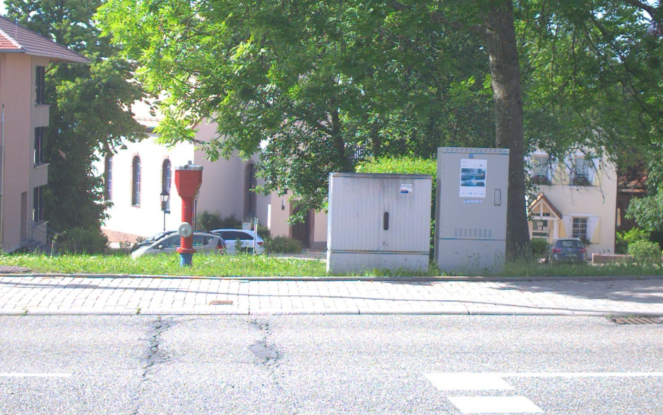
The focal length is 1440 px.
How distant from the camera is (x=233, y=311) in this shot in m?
13.3

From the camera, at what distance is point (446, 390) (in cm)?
938

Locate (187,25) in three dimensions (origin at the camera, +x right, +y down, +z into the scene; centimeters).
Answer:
(-179, -224, 1789)

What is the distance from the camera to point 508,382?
9803 mm

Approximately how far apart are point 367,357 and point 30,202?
5645 centimetres

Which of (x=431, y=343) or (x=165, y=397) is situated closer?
(x=165, y=397)

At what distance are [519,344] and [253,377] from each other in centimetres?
270

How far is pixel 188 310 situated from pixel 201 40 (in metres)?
6.79

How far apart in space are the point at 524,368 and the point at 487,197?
5.80 metres

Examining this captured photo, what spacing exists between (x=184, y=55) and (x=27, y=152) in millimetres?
49621

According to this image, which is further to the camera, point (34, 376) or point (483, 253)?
point (483, 253)

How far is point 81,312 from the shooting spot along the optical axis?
13.2 metres

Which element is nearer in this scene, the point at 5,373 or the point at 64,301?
the point at 5,373

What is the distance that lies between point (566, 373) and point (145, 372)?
2.95 m

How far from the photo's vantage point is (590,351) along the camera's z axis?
37.0ft

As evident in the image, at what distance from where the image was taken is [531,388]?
9560mm

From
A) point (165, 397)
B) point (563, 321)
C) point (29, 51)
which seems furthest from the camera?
point (29, 51)

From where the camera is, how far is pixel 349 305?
45.2 feet

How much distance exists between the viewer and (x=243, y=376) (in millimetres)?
9874

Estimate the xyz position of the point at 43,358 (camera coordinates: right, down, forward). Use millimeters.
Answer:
(-2120, 1103, 10584)

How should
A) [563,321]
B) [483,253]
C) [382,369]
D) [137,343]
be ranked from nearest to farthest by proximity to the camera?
1. [382,369]
2. [137,343]
3. [563,321]
4. [483,253]

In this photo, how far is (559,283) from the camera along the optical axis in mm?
15557

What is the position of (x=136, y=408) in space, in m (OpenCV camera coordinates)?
(-1.18, 1.21, 8.71)
